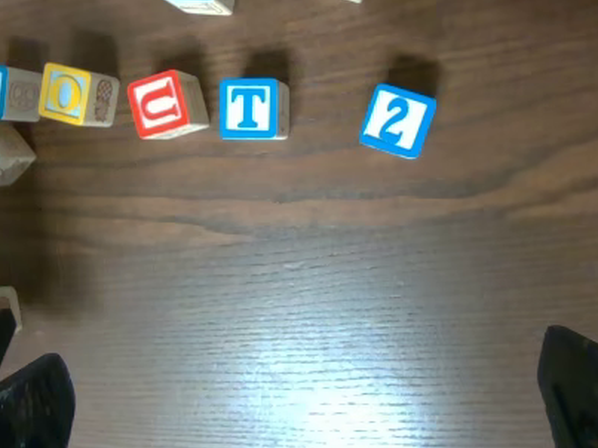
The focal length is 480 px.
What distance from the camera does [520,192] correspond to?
253 mm

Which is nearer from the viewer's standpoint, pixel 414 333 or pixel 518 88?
pixel 518 88

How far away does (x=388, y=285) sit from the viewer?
27.4cm

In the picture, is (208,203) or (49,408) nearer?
(49,408)

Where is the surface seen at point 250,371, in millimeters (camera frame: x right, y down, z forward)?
(-30, 90, 298)

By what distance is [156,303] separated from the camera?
30.3 cm

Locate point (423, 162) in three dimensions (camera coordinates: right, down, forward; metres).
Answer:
(0.067, -0.033, 0.259)

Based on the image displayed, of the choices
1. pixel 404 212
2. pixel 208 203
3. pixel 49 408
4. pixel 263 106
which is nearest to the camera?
pixel 49 408

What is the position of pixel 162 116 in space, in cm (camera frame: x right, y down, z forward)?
(-7.2, -5.7, 25.1)

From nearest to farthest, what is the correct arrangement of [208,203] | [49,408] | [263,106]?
1. [49,408]
2. [263,106]
3. [208,203]

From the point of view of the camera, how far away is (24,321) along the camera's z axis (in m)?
0.33

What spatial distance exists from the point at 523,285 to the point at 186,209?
194 mm

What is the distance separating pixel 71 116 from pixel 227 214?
10.2 cm

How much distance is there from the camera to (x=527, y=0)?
0.24 metres

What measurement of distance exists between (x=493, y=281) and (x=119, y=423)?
25.4 centimetres

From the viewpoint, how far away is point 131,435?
322 mm

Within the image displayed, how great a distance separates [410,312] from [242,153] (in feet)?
0.43

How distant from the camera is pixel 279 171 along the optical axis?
0.28 m

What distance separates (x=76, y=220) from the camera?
30.5cm

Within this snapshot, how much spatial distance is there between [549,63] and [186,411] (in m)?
0.29

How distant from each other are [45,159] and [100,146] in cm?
4.1

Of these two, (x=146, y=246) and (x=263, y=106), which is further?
(x=146, y=246)

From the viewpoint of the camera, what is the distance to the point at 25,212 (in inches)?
12.27
